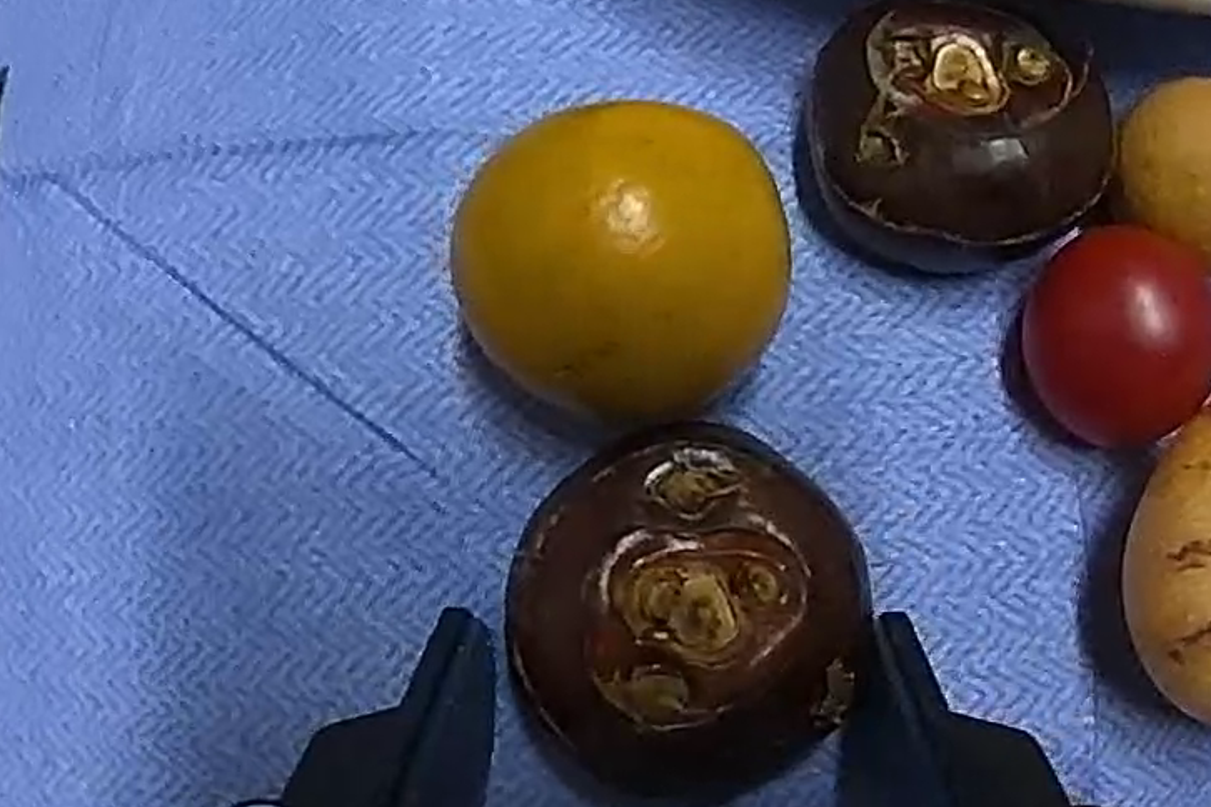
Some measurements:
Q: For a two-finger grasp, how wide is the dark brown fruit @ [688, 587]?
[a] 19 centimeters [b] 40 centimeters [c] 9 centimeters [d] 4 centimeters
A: d
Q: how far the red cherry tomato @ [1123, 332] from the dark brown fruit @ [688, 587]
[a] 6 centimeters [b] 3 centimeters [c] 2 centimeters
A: a
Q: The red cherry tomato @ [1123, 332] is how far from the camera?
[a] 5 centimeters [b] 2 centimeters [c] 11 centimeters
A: c
